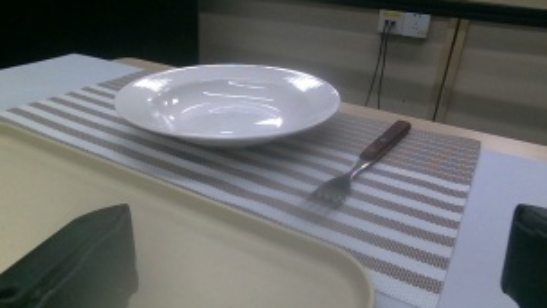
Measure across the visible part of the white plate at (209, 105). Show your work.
Real size ≈ 19.9 cm
Opposite edges: (116, 105), (337, 105)
Apparent size = 337 - 116 = 221 px
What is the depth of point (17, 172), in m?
0.30
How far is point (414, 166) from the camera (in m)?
0.34
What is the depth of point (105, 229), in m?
0.08
